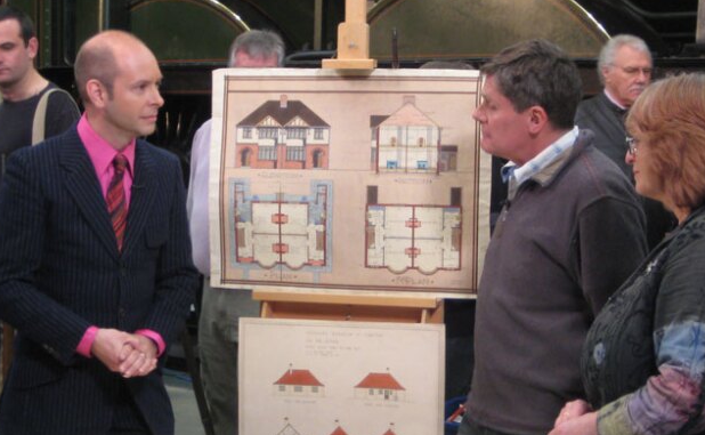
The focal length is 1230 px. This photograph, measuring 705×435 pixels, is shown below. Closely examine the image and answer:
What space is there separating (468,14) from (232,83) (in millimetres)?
2166

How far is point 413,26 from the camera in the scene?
17.5 ft

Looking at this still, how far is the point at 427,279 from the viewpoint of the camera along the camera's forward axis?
10.0ft

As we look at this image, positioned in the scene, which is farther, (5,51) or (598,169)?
(5,51)

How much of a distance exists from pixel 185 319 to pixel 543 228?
0.81 m

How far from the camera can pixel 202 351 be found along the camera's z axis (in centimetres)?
389

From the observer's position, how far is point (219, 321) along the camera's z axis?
149 inches

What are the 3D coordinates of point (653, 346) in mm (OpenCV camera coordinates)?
(442, 190, 1795)

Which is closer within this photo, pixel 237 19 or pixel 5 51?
pixel 5 51

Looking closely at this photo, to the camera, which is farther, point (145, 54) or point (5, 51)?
point (5, 51)

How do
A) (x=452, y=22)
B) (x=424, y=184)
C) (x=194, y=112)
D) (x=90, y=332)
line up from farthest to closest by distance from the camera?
(x=194, y=112) > (x=452, y=22) > (x=424, y=184) > (x=90, y=332)

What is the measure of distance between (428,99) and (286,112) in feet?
1.21

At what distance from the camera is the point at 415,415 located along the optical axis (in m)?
2.98

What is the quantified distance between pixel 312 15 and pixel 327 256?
149 inches

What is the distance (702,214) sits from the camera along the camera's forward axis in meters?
1.82

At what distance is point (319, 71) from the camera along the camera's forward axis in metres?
3.11

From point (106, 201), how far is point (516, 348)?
868mm

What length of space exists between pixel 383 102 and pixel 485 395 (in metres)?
0.88

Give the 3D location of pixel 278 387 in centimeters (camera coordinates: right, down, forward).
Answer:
(-18, 42, 306)

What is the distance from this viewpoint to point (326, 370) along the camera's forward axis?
303cm

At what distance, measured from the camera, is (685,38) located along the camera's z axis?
19.0ft

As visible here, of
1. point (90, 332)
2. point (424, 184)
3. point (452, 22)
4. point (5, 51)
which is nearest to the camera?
point (90, 332)

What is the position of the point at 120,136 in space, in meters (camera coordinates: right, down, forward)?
(-0.47, -0.17, 2.52)
